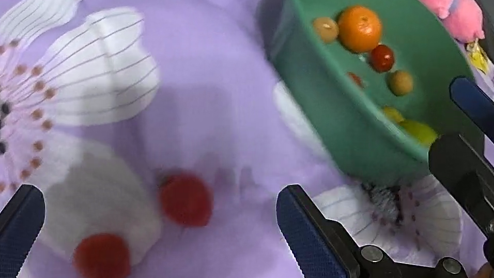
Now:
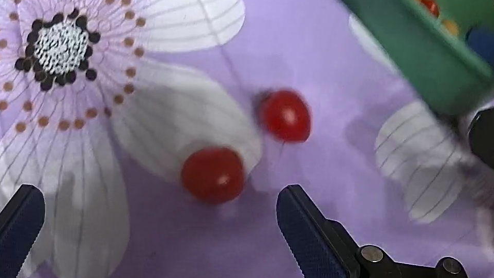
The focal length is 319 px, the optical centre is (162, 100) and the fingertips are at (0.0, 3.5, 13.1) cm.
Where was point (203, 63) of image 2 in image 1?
[109, 138]
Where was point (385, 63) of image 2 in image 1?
[306, 139]
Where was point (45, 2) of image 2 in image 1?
out of view
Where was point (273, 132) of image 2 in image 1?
[173, 216]
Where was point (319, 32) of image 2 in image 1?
[237, 104]
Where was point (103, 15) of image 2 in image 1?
[13, 85]
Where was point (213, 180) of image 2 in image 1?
[102, 265]
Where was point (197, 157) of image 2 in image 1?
[88, 242]
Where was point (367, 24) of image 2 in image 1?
[295, 92]
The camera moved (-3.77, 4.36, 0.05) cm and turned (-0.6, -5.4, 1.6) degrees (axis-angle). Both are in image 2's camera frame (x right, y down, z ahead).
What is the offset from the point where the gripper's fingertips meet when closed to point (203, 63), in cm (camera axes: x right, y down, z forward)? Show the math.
In image 1: (109, 138)
Lens distortion: small
Without the rotation = (109, 138) rotated by (0.6, 5.4, -1.6) degrees = (141, 135)
Parallax in y = 135 - 63 = 72 px
Pixels from centre = 135 - 100 = 35 px
Depth = (focal length · move down - pixels from centre · move ahead) / parallax = (319 · 4.36 - 35 · 0.05) / 72 = (1390.84 - 1.75) / 72 = 1389.09 / 72 = 19.3 cm
Right of the camera = (x - centre x) · depth / focal length = (203 - 162) · 19.3 / 319 = 2.5 cm
Down from the camera = (y - centre y) · depth / focal length = (63 - 100) · 19.3 / 319 = -2.2 cm
From the fingertips = (right, down, depth) - fingertips = (2.5, -2.2, 19.3) - (0.0, 3.5, 13.1) = (2.5, -5.7, 6.2) cm
Is that point where the fingertips would close? no
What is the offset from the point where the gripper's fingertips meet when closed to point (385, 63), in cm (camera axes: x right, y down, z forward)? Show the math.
In image 1: (306, 139)
Lens distortion: too large to triangulate
Depth by eye ≈ 16.6 cm
Right of the camera ≈ 14.1 cm
Down from the camera ≈ -2.3 cm
From the fingertips = (right, down, depth) - fingertips = (14.1, -2.3, 16.6) - (0.0, 3.5, 13.1) = (14.1, -5.8, 3.5) cm
Is that point where the fingertips would close? no
